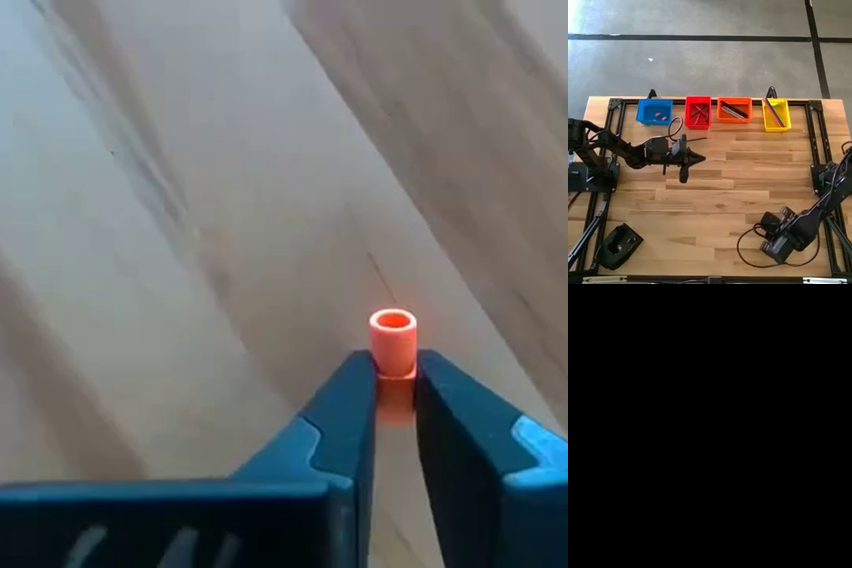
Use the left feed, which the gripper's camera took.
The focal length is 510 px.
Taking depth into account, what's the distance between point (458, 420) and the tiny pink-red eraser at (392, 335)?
3.0 cm
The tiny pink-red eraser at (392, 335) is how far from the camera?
9.8 cm
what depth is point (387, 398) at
10.3 cm
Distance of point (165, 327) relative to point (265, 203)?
3.8 cm
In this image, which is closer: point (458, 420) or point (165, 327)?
point (458, 420)
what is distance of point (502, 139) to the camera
10.8 cm
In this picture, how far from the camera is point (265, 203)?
11.8 cm
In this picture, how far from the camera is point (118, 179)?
12.4 cm
